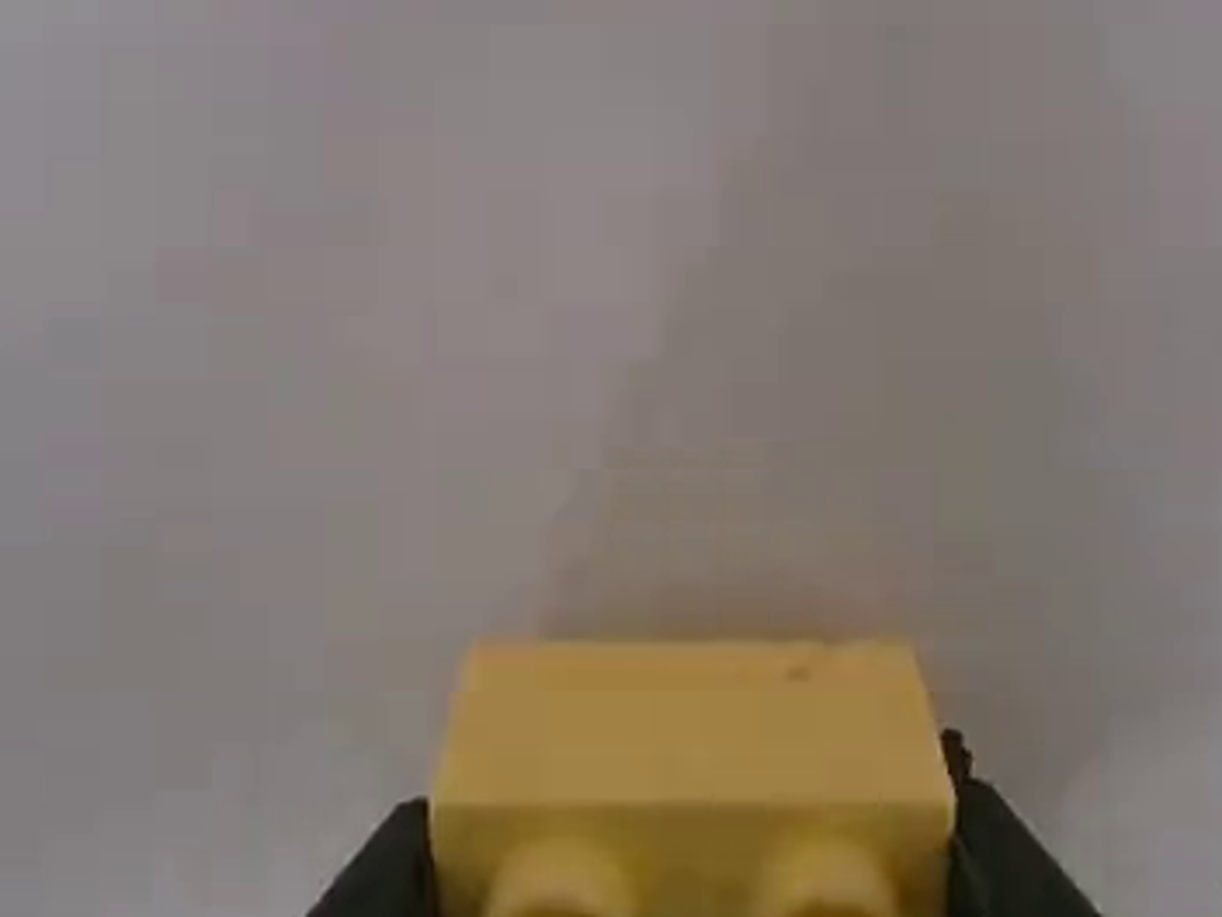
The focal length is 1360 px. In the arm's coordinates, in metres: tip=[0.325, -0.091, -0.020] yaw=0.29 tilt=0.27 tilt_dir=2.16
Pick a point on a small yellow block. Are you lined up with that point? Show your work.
Small yellow block: pixel (692, 835)
Spot straight below the gripper: (692, 863)
Gap right in the picture ~ 0.001 m
Gap up in the picture ~ 0.010 m
Picture right, in the arm's axes = (cos(yaw), sin(yaw)) = (cos(0.29), sin(0.29)) = (0.958, 0.286)
Picture up, in the arm's axes = (-sin(yaw), cos(yaw)) = (-0.286, 0.958)
Move = gap right * picture right + gap up * picture up = 0.001 * (0.958, 0.286) + 0.010 * (-0.286, 0.958) = (-0.002, 0.010) m
Target = tip + move = (0.325, -0.091) + (-0.002, 0.010) = (0.323, -0.081) m
Length of the move = sqrt((-0.002)**2 + 0.010**2) = 0.010 m
Lined up (within 0.02 m)? 0.010 < 0.02, so yes
